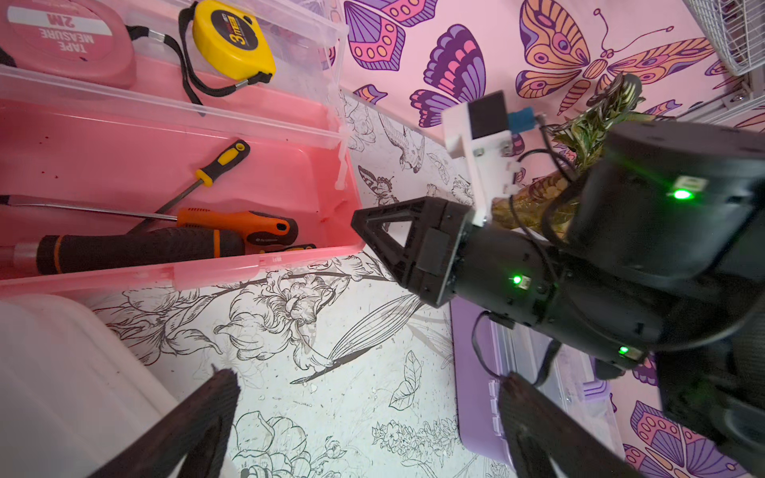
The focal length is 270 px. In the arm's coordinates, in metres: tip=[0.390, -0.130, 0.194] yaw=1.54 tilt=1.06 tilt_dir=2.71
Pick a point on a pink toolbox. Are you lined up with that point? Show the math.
Pink toolbox: pixel (104, 146)
Spot straight below the gripper: (247, 380)
Error right in the image ≈ -0.145 m
Error up in the image ≈ 0.164 m
Image right, in the arm's axes = (cos(yaw), sin(yaw)) = (cos(1.54), sin(1.54)) = (0.031, 1.000)
Image up, in the arm's axes = (-sin(yaw), cos(yaw)) = (-1.000, 0.031)
Move = error right × image right + error up × image up = -0.145 × (0.031, 1.000) + 0.164 × (-1.000, 0.031) = (-0.168, -0.140) m
Target = tip + move = (0.390, -0.130) + (-0.168, -0.140) = (0.222, -0.270) m
Length of the move = √((-0.168)² + (-0.140)²) = 0.219 m
Lined up (within 0.02 m)? 0.219 ≥ 0.02, so no
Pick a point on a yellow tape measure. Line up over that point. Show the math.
Yellow tape measure: pixel (227, 32)
Spot straight below the gripper: (247, 380)
Error right in the image ≈ -0.083 m
Error up in the image ≈ 0.226 m
Image right, in the arm's axes = (cos(yaw), sin(yaw)) = (cos(1.54), sin(1.54)) = (0.031, 1.000)
Image up, in the arm's axes = (-sin(yaw), cos(yaw)) = (-1.000, 0.031)
Move = error right × image right + error up × image up = -0.083 × (0.031, 1.000) + 0.226 × (-1.000, 0.031) = (-0.229, -0.076) m
Target = tip + move = (0.390, -0.130) + (-0.229, -0.076) = (0.161, -0.206) m
Length of the move = √((-0.229)² + (-0.076)²) = 0.241 m
Lined up already (within 0.02 m)? 0.241 ≥ 0.02, so no
